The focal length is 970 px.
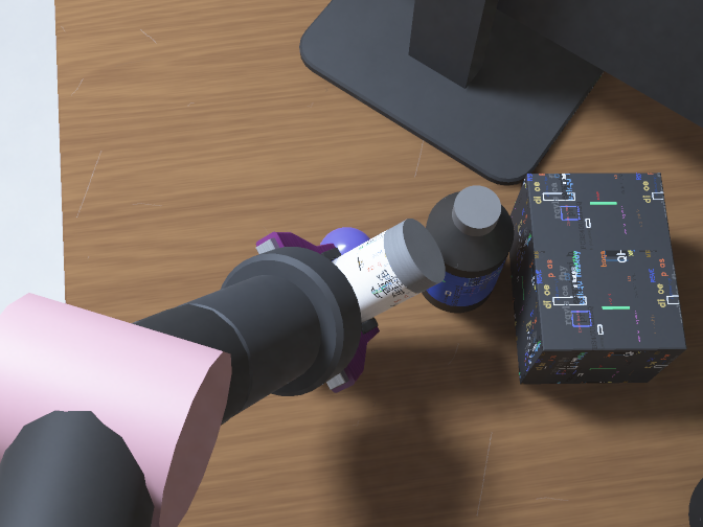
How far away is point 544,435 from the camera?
685 mm

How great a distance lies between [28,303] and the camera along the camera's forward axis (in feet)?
1.32

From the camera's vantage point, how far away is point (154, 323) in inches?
17.21

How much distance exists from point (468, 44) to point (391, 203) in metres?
0.13

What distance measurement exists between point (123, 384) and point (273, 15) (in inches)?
19.88

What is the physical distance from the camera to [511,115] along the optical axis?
0.77 meters

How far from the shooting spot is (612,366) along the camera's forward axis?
0.66m

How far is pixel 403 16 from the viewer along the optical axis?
802 mm

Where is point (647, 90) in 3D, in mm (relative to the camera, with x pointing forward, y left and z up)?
(685, -210, 123)

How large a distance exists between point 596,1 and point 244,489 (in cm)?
40.8

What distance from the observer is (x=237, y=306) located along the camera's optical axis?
0.48 m

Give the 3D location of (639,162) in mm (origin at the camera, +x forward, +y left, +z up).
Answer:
(766, -229, 80)

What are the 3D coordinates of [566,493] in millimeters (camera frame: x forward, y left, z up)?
(671, -149, -159)

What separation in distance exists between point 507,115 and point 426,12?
108 mm

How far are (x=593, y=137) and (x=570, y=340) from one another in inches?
8.71

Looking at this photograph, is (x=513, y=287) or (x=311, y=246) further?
(x=513, y=287)

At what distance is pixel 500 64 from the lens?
2.580 feet

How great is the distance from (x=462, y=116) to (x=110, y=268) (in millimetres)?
297

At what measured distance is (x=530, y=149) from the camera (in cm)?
75.8
